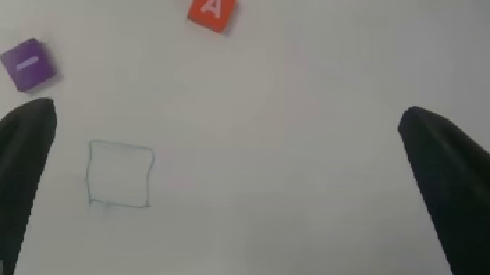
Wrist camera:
Operator: Test: the purple block width greater than 2 inches?
Robot: nope
